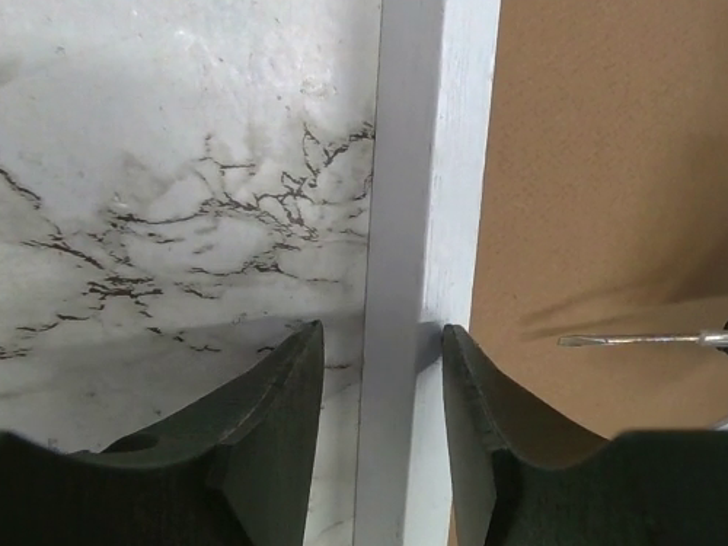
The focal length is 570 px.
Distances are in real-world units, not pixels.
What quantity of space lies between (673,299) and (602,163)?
0.265 ft

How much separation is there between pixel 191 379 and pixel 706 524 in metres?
0.130

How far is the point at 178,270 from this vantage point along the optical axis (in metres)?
0.136

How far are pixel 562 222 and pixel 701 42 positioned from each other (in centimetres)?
9.3

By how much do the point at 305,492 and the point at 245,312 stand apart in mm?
47

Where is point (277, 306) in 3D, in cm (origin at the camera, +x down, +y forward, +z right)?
(0.9, 15.2, -2.2)

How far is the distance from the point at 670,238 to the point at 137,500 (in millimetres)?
223

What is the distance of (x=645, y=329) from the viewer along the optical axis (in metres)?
0.224

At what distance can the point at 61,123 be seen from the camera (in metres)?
0.117

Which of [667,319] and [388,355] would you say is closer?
[388,355]

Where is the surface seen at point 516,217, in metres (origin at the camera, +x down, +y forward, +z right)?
(-0.017, 0.172, 0.047)

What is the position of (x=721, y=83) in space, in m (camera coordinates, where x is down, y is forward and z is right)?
(-0.075, 0.213, 0.142)

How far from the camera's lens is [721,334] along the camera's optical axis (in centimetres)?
19.3

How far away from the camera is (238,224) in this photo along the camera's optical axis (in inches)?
5.54

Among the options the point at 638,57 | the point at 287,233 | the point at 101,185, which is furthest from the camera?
the point at 638,57

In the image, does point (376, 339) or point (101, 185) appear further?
point (376, 339)

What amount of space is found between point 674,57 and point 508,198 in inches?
3.59

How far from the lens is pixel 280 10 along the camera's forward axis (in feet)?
0.438

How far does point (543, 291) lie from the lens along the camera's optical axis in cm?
18.7

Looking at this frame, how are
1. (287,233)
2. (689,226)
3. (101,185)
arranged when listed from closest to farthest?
1. (101,185)
2. (287,233)
3. (689,226)

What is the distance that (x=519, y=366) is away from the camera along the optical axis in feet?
0.622

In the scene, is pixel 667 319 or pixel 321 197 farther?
pixel 667 319

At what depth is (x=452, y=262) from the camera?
0.485 feet
